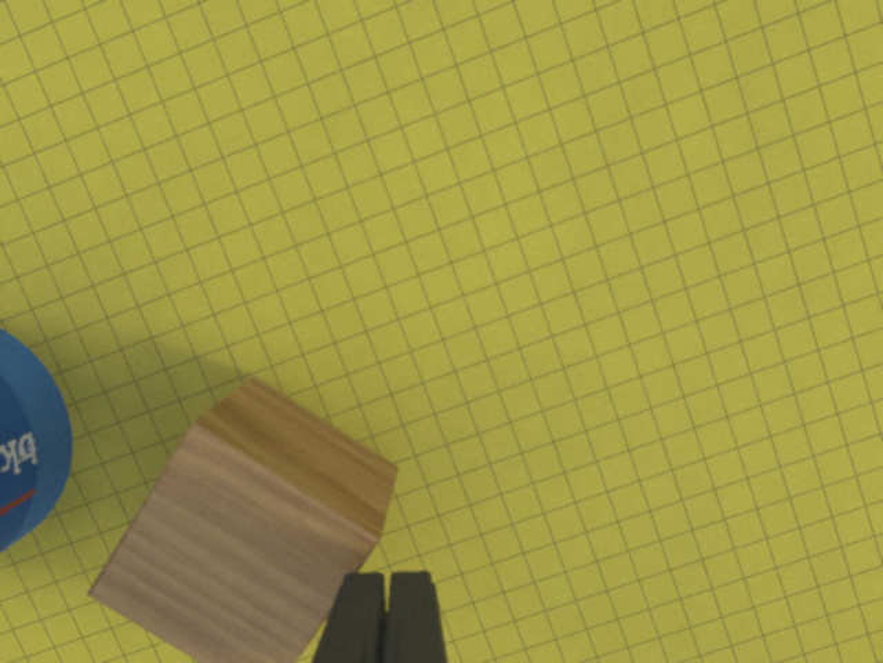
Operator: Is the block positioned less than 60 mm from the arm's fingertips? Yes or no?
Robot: Yes
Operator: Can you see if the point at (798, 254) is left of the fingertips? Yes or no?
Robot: No
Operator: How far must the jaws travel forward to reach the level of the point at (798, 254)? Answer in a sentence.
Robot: It's 49 mm.
